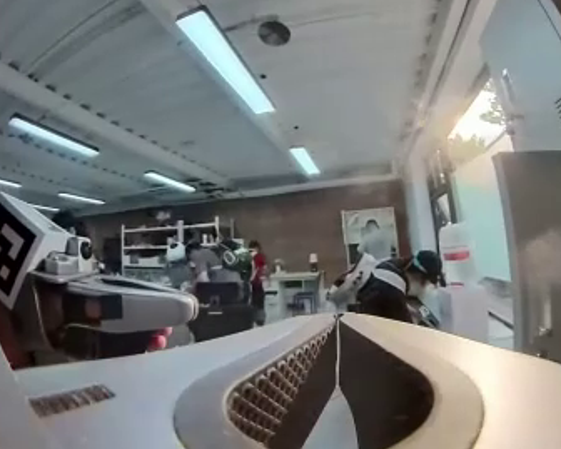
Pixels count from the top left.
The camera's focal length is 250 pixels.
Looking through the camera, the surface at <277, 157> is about 4.40 metres away.
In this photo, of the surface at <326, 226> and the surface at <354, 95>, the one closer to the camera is the surface at <354, 95>.
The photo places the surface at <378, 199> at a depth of 4.35 metres.
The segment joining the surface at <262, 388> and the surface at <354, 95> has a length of 2.99 metres.
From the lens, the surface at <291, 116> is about 3.02 metres away.
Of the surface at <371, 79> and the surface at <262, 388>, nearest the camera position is the surface at <262, 388>.
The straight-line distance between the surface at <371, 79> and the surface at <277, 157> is 2.41 metres.
